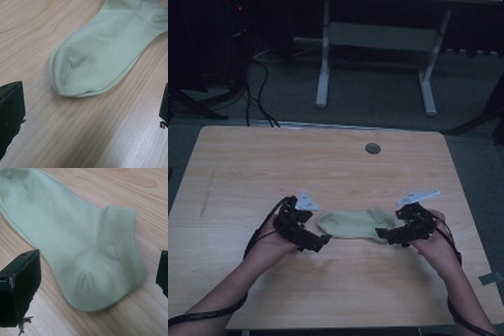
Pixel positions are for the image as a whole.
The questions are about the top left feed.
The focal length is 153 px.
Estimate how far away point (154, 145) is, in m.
0.137
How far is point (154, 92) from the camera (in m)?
0.160
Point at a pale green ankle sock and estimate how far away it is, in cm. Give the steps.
Pixel: (108, 45)
Edge pixels: (87, 23), (130, 68)
Span in pixels = sqrt((130 - 87)^2 + (68 - 23)^2) = 62 px
Actual span: about 7.6 cm
Depth = focal length * actual span / span in pixels = 153 * 7.6 / 62 = 18.8 cm
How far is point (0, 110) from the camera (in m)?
0.068
